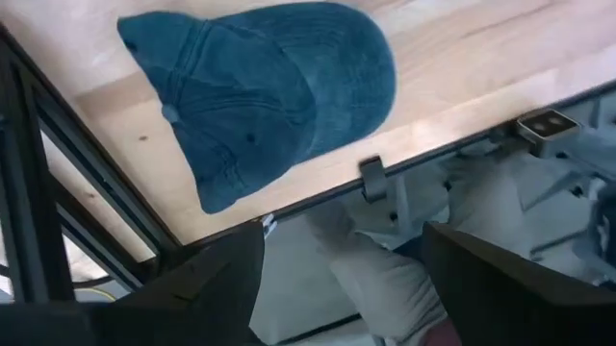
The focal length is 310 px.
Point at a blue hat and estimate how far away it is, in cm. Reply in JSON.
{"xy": [272, 76], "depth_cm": 22.9}
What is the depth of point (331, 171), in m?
0.347
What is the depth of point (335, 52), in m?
0.243
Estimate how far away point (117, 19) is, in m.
0.228
